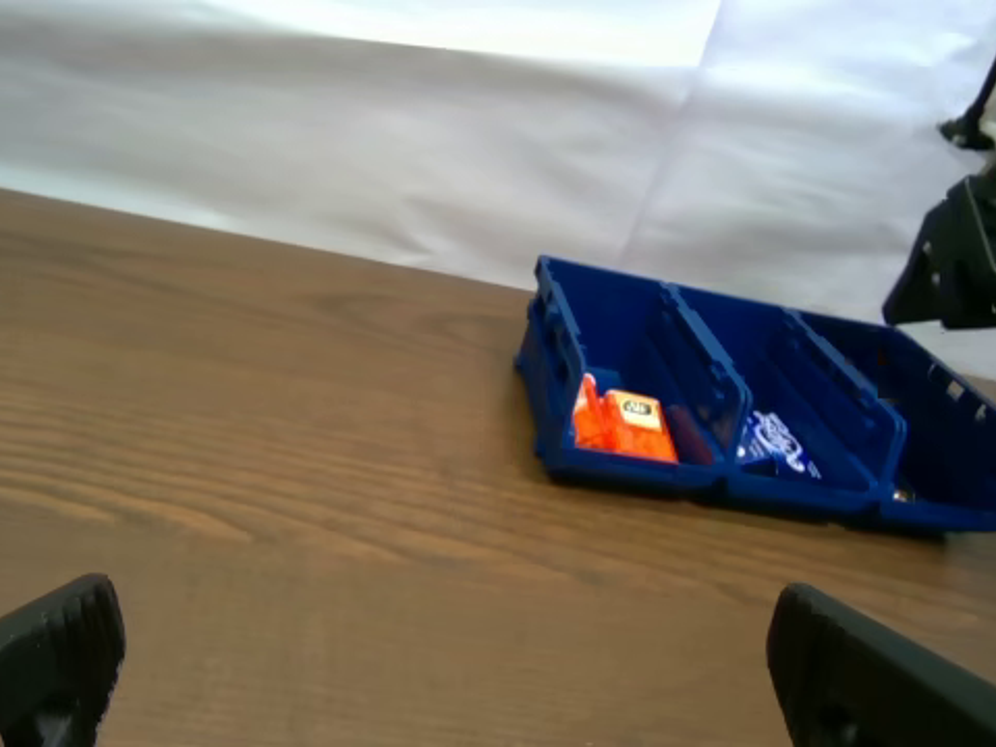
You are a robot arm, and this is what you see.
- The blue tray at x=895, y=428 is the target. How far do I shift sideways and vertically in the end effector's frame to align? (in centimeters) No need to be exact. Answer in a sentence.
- Move the gripper 25 cm to the right and 13 cm down.
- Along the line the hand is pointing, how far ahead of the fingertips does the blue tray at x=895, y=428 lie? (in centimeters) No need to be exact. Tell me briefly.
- Approximately 28 cm.
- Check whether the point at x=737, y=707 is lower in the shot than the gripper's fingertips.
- Yes.
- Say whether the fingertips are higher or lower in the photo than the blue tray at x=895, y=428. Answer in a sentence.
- The fingertips are lower in the photo.
